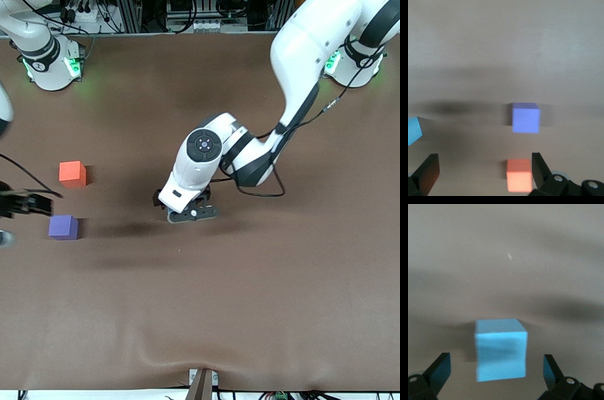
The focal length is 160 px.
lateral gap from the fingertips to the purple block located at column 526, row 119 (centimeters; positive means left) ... -8
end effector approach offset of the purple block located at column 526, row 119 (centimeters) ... 20
